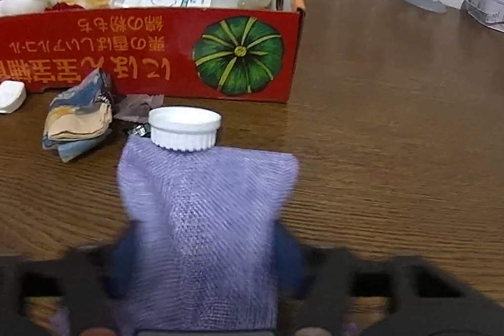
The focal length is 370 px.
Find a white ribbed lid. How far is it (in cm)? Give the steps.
Pixel: (184, 127)
Opposite edges: (150, 126), (217, 131)
Size in the image = √((217 − 150)² + (131 − 126)²) = 67 px
Real size ≈ 3.7 cm
Depth = focal length × real size ÷ size in the image = 370 × 3.7 ÷ 67 = 20.4 cm
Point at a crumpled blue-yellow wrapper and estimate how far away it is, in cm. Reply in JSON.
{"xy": [80, 119], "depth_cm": 20.9}
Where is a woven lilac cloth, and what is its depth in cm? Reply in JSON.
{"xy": [206, 207], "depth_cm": 15.1}
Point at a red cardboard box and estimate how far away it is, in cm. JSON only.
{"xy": [108, 45], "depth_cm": 23.6}
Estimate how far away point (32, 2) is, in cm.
28.9
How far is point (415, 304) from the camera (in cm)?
6.0
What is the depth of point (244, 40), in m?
0.225
